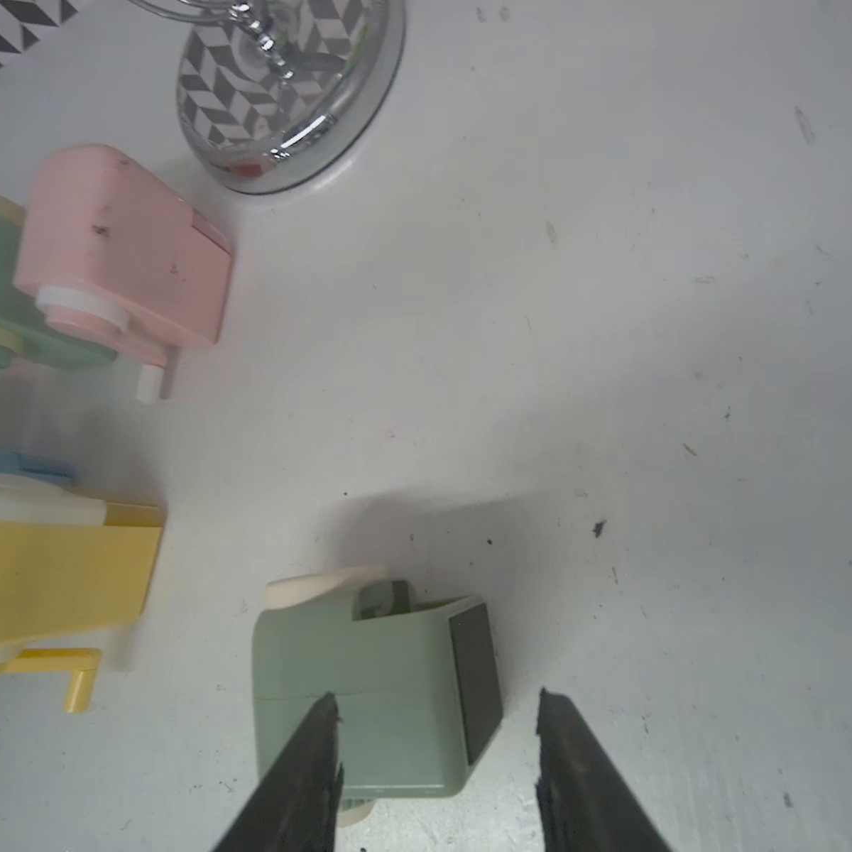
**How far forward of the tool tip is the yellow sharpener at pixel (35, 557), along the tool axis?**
The yellow sharpener at pixel (35, 557): 4.1 in.

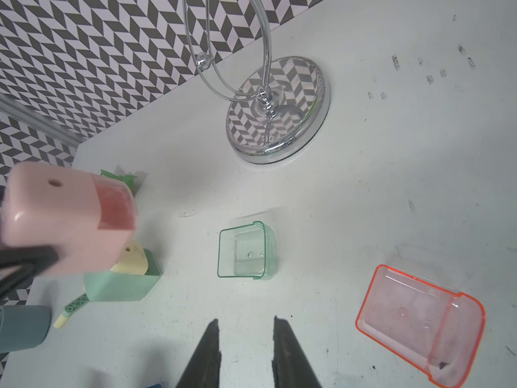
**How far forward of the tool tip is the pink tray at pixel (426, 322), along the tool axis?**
The pink tray at pixel (426, 322): 1.9 in.

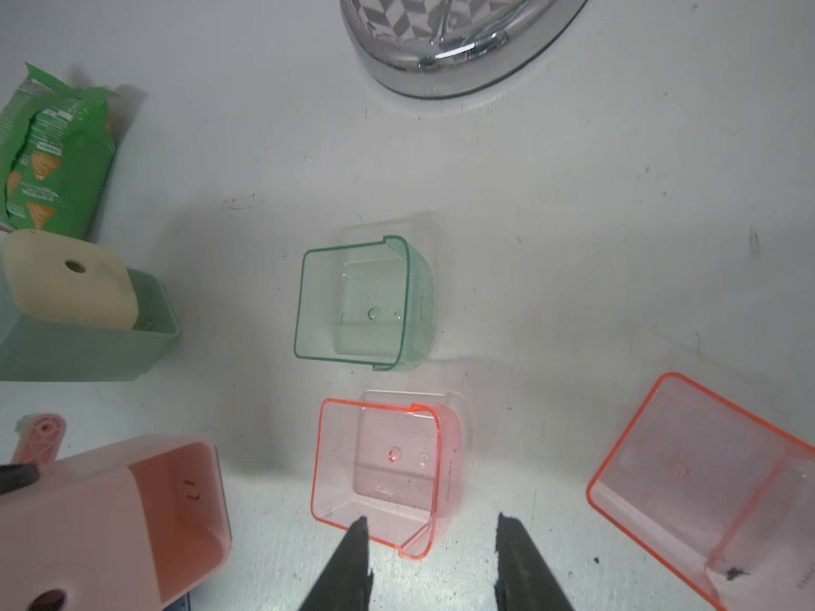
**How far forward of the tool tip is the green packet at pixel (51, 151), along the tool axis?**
The green packet at pixel (51, 151): 9.1 in.

